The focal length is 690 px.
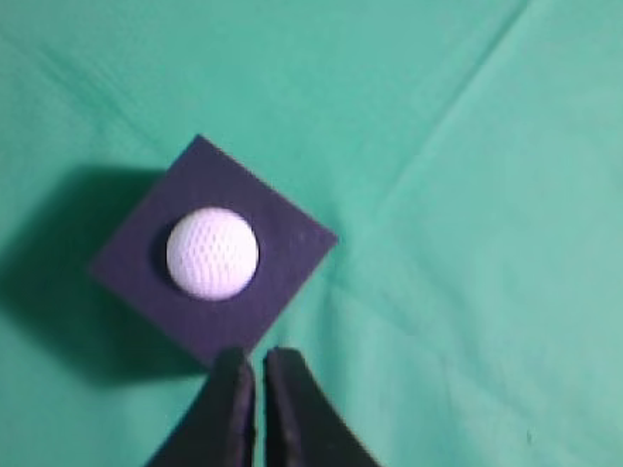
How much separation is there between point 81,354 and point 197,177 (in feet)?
0.44

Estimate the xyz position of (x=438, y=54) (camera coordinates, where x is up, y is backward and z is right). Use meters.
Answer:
(0.105, -0.410, 0.074)

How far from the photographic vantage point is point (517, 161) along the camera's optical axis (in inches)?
15.86

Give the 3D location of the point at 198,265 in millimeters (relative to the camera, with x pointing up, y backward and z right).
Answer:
(-14, -288, -47)

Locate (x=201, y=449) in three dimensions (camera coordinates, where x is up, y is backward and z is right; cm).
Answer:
(-2.5, -8.3, -1.3)

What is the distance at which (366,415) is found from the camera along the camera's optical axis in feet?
1.24

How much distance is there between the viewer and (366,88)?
1.328 feet

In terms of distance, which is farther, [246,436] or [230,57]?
[230,57]

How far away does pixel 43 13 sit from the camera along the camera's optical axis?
40.1 centimetres

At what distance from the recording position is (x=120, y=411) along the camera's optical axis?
36.9cm

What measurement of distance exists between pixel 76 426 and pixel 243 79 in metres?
0.21

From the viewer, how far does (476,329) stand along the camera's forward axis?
38.8 cm

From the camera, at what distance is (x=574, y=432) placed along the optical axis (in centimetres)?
38.3

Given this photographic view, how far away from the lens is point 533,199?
40.0 cm

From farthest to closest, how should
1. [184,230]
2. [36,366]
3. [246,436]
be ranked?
[36,366], [184,230], [246,436]

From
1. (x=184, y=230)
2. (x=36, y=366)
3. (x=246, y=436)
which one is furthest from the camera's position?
(x=36, y=366)

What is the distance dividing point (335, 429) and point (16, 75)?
37.1 cm

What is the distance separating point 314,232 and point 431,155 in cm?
12.4

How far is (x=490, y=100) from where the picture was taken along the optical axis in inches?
16.03

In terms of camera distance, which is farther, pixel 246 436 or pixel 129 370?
pixel 129 370

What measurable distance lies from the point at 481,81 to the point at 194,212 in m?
0.20

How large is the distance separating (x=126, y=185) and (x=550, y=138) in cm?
24.3

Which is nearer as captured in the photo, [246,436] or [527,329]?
[246,436]
